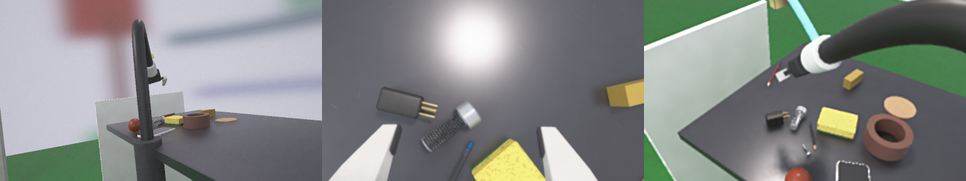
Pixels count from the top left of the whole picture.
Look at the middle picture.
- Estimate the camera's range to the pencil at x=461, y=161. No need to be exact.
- 31 cm
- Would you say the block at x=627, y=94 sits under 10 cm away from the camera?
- nope
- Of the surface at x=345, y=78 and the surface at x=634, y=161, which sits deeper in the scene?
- the surface at x=634, y=161
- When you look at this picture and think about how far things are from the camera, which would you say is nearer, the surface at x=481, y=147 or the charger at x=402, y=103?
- the charger at x=402, y=103
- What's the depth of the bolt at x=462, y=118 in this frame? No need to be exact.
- 29 cm
